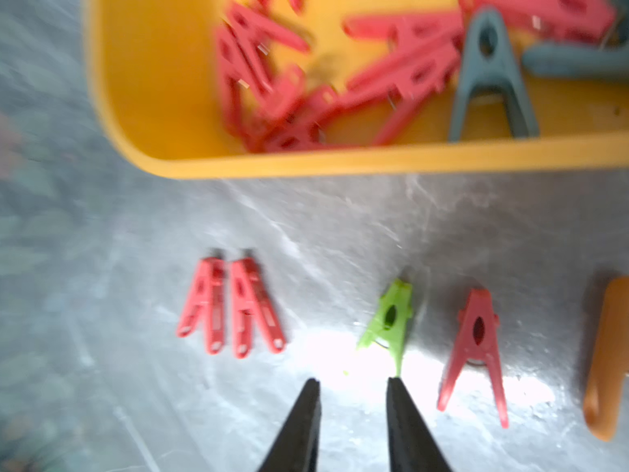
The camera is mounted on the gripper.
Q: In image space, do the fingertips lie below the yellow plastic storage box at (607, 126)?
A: Yes.
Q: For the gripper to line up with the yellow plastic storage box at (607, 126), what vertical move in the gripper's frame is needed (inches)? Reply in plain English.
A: That's 3.0 in up, gripper frame.
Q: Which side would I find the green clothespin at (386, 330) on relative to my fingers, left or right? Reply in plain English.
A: I'd say right.
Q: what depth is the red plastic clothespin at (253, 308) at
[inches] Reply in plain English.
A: About 6.2 in.
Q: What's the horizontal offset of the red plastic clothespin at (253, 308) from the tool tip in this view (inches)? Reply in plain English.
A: For the red plastic clothespin at (253, 308): 2.1 in left.
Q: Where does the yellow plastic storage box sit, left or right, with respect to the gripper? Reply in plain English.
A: right
